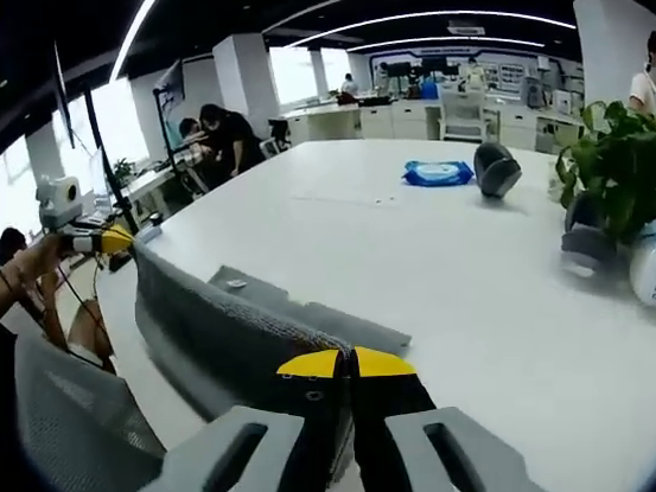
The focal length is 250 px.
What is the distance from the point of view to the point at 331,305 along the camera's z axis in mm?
330

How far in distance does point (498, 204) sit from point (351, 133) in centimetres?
341.7

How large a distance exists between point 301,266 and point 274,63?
5.550m

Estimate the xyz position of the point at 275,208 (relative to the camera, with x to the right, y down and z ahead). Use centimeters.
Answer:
(-13.3, -9.6, 62.1)

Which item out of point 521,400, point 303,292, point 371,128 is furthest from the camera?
point 371,128

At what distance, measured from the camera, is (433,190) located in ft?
1.785

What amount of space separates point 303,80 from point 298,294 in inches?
235.34

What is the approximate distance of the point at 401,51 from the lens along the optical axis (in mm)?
5104

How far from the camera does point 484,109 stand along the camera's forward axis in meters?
1.910

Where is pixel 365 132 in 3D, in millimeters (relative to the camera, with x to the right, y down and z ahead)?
(440, -1344, 2717)

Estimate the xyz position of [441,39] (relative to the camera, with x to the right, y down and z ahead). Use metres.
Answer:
(2.869, -5.315, 4.286)

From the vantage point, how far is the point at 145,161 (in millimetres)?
3283

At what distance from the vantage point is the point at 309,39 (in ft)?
14.476

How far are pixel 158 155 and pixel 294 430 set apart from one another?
15.793 feet

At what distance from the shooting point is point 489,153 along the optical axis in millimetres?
488

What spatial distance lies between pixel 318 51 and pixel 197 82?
3238 millimetres

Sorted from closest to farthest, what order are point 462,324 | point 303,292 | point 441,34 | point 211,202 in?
point 462,324, point 303,292, point 211,202, point 441,34

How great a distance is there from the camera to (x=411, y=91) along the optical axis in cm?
299.4

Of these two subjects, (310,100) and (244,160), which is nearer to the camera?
(244,160)

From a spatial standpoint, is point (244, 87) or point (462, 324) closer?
point (462, 324)

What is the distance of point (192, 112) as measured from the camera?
360.3 centimetres

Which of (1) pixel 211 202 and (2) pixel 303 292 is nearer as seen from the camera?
(2) pixel 303 292

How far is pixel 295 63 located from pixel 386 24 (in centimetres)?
247.5
